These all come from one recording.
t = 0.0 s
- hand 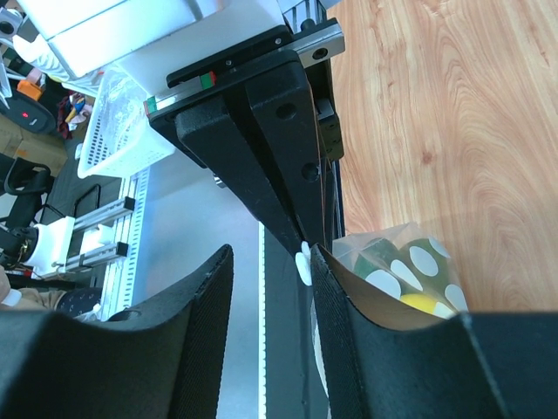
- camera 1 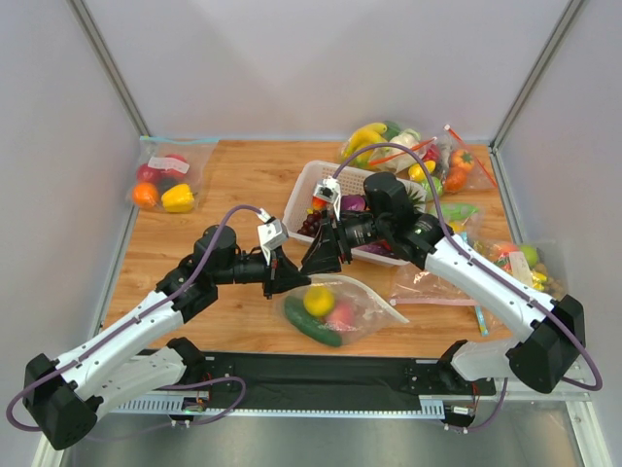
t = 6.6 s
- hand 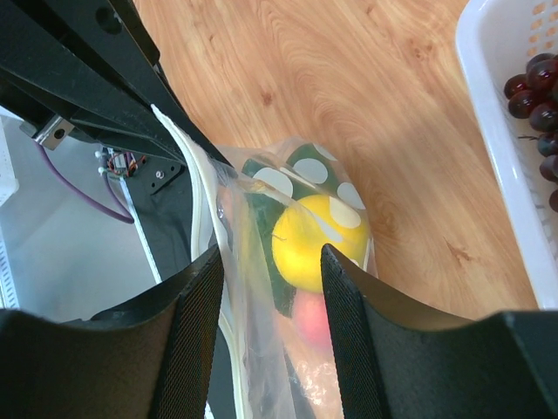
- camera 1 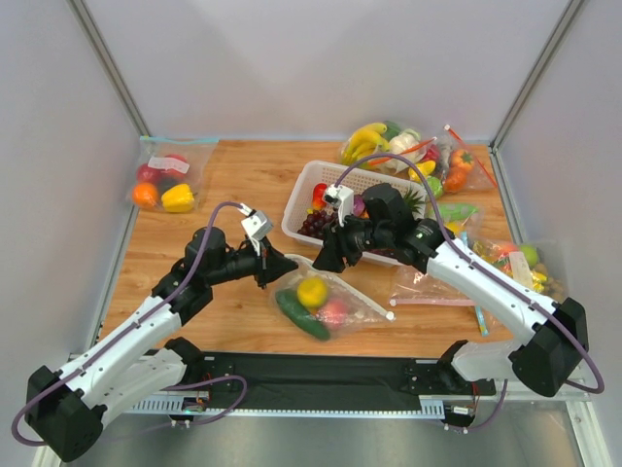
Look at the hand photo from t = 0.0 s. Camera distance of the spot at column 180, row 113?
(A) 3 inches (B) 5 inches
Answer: B
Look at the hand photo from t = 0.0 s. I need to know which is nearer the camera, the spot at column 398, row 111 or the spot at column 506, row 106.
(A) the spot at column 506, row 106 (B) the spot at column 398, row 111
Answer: A
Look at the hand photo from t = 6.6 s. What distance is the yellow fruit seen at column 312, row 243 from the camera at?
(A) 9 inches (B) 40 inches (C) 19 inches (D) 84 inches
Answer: A
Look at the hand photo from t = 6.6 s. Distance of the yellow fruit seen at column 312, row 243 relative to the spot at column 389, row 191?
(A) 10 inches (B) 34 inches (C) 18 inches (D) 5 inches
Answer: D
